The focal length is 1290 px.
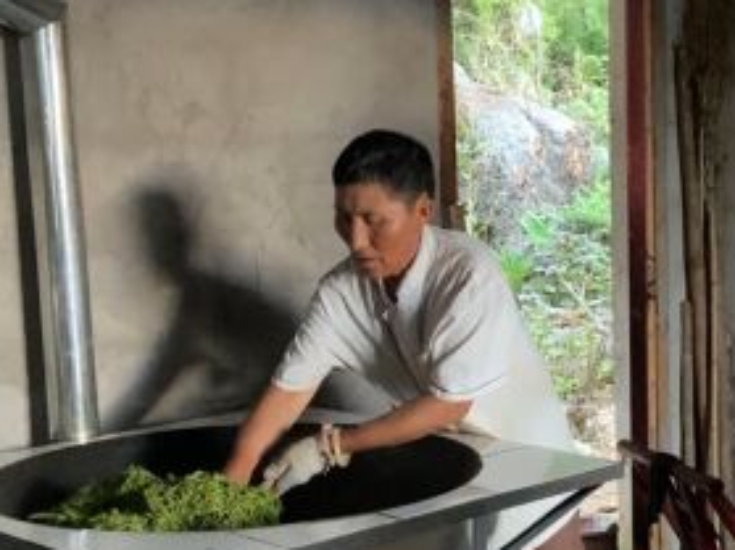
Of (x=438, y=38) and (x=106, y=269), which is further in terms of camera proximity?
(x=438, y=38)

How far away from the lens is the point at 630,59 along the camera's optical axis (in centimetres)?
305

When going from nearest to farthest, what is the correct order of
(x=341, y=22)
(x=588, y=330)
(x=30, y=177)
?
(x=30, y=177) < (x=341, y=22) < (x=588, y=330)

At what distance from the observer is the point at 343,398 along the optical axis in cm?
308

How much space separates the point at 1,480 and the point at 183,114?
905mm

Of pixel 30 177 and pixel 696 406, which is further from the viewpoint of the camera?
pixel 696 406

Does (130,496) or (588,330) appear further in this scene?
(588,330)

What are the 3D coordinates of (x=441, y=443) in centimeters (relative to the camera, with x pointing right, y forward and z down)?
(13, 234, 31)

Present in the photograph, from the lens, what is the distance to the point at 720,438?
3873 millimetres

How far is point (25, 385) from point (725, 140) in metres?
2.29

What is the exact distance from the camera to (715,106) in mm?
3891

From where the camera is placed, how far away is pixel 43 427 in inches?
102

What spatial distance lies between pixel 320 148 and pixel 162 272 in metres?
0.49

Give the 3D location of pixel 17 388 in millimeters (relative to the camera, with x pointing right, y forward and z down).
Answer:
(-665, 2585, 219)

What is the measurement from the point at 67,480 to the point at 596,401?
390 cm

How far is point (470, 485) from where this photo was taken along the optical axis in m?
2.01

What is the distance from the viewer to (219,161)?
9.39ft

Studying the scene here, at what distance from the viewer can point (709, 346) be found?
3866 millimetres

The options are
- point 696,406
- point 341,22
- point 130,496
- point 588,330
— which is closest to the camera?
point 130,496

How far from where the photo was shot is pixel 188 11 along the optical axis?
280 cm

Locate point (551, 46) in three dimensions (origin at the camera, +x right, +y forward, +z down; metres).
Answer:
(1.03, 7.19, -1.28)

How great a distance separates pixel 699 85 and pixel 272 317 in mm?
1640

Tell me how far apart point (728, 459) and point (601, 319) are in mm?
2418
